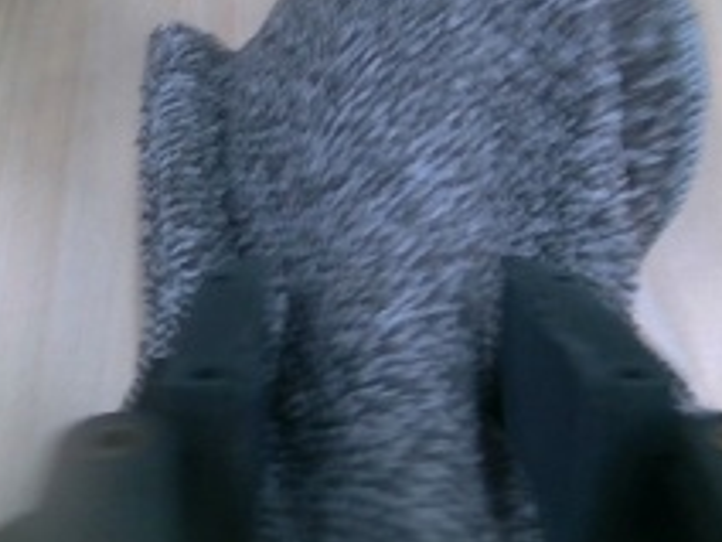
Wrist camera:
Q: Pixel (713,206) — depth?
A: 0.159 metres
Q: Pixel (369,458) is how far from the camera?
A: 0.092 metres
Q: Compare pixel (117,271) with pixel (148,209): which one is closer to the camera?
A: Pixel (148,209)
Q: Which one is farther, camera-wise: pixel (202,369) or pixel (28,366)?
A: Pixel (28,366)
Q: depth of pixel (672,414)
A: 0.072 metres
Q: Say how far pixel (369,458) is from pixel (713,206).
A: 0.105 metres
